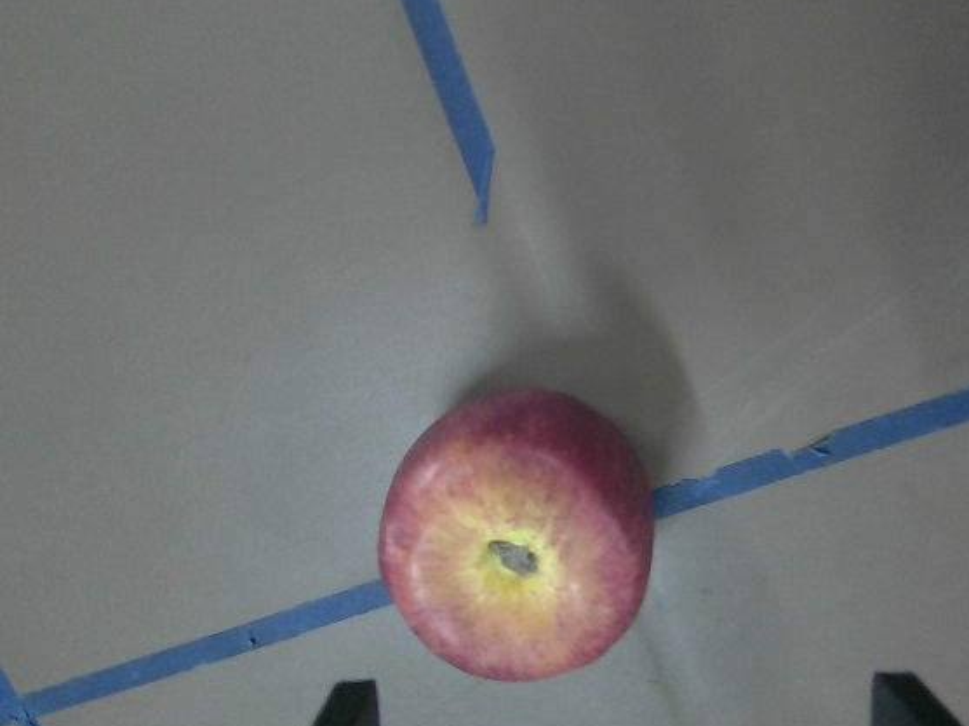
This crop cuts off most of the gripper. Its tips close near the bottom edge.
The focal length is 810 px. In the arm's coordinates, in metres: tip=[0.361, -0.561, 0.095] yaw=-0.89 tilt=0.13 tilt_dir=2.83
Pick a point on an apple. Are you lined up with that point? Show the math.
Apple: pixel (515, 530)
Spot straight below the gripper: (627, 618)
Offset right in the picture ≈ -0.026 m
Offset up in the picture ≈ 0.022 m
Picture right, in the arm's axes = (cos(yaw), sin(yaw)) = (cos(-0.89), sin(-0.89)) = (0.629, -0.777)
Picture up, in the arm's axes = (-sin(yaw), cos(yaw)) = (0.777, 0.629)
Move = offset right * picture right + offset up * picture up = -0.026 * (0.629, -0.777) + 0.022 * (0.777, 0.629) = (0.001, 0.034) m
Target = tip + move = (0.361, -0.561) + (0.001, 0.034) = (0.362, -0.527) m
Distance to move = sqrt(0.001^2 + 0.034^2) = 0.034 m
Lined up (within 0.02 m)? 0.034 >= 0.02, so no
